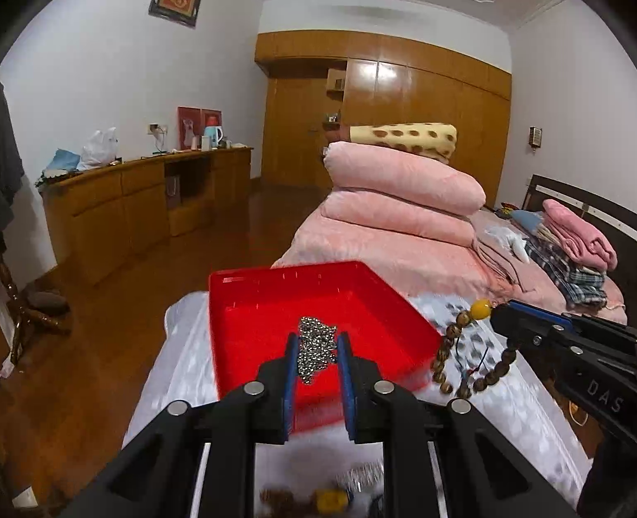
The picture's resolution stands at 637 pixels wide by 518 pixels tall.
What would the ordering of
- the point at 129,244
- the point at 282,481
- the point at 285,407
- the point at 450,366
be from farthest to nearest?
the point at 129,244 > the point at 450,366 > the point at 282,481 > the point at 285,407

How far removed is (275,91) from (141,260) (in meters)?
3.26

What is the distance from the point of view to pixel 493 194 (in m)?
2.83

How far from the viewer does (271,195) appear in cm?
311.9

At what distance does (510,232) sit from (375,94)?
2599 millimetres

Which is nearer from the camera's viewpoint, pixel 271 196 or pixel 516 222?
pixel 516 222

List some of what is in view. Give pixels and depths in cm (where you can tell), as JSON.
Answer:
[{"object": "open red box", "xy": [252, 323], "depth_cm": 35.2}, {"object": "silver chain", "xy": [316, 346]}, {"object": "bracelet", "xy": [456, 336]}, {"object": "wooden cabinet", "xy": [144, 199], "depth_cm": 129.4}]

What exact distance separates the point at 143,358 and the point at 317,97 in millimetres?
3729

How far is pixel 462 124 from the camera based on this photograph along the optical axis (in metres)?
2.56

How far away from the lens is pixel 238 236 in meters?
1.85

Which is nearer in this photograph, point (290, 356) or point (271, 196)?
point (290, 356)

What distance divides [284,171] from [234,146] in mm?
1496

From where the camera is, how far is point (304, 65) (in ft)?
9.55

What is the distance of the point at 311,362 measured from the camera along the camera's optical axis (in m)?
0.12

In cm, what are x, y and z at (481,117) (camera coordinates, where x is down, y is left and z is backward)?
(-190.5, -213.5, -244.4)

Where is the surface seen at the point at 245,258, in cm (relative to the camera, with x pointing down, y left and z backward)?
(-0.5, 45.8, -155.4)

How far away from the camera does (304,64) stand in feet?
9.42

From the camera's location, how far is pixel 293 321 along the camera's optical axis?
368 mm
